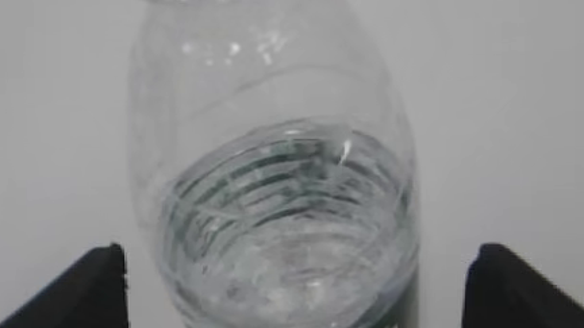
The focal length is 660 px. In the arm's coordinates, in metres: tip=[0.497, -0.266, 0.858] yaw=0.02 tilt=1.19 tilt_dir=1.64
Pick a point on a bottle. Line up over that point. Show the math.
Bottle: pixel (279, 100)
Where the gripper would land: (295, 290)
Offset right in the picture ≈ -0.017 m
Offset up in the picture ≈ 0.162 m
Picture right, in the arm's axes = (cos(yaw), sin(yaw)) = (cos(0.02), sin(0.02)) = (1.000, 0.020)
Picture up, in the arm's axes = (-sin(yaw), cos(yaw)) = (-0.020, 1.000)
Move = offset right × picture right + offset up × picture up = -0.017 × (1.000, 0.020) + 0.162 × (-0.020, 1.000) = (-0.020, 0.162) m
Target = tip + move = (0.497, -0.266) + (-0.020, 0.162) = (0.477, -0.104) m
Distance to move = √((-0.020)² + 0.162²) = 0.163 m
Already lined up (within 0.02 m)? 0.163 ≥ 0.02, so no
